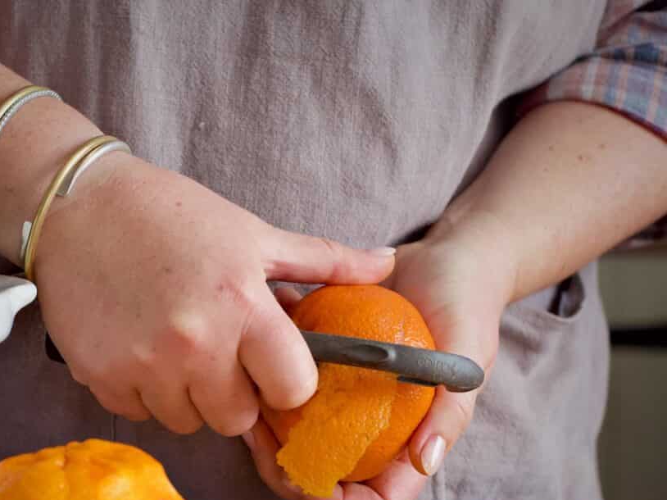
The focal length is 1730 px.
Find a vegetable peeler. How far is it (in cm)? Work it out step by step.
Position in the image: (382, 360)
Endpoints: (46, 337), (483, 370)
Apparent span = √((483 − 46)² + (370 − 337)²) = 438 px
Physical span ≈ 17.9 cm
Depth = focal length × physical span ÷ apparent span = 1730 × 17.9 ÷ 438 = 70.7 cm
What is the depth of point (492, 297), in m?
0.81
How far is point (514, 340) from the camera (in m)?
0.94
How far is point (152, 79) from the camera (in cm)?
80.1
